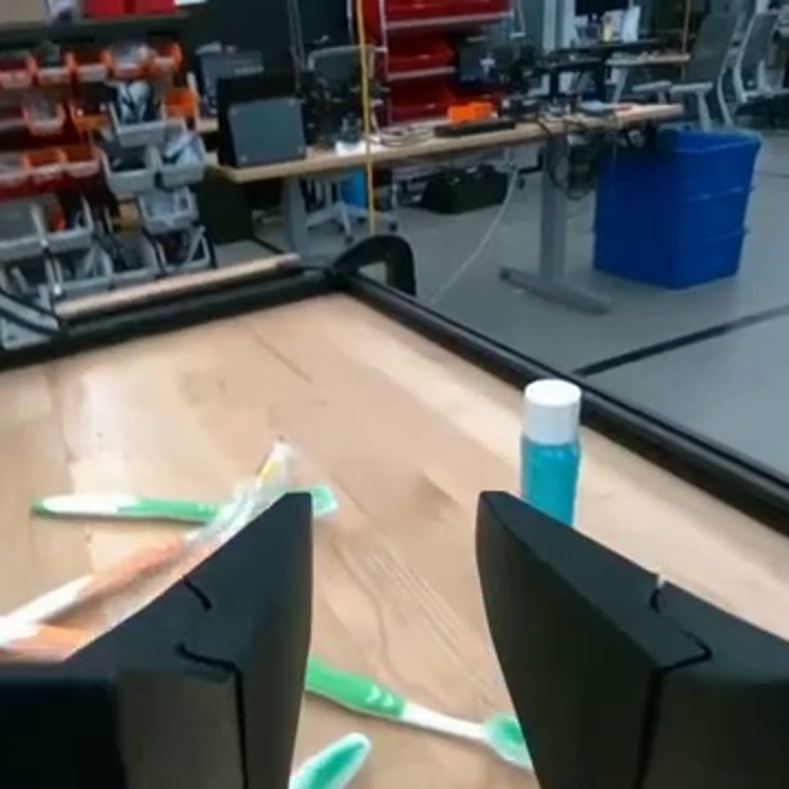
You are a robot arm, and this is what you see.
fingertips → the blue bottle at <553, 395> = 207mm.
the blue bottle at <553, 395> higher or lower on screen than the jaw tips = Higher.
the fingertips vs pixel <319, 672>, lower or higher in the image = Higher.
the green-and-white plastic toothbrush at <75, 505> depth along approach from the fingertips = 269mm.
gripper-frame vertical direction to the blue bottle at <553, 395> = Down.
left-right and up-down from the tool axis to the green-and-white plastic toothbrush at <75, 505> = Left by 157mm, then down by 147mm.
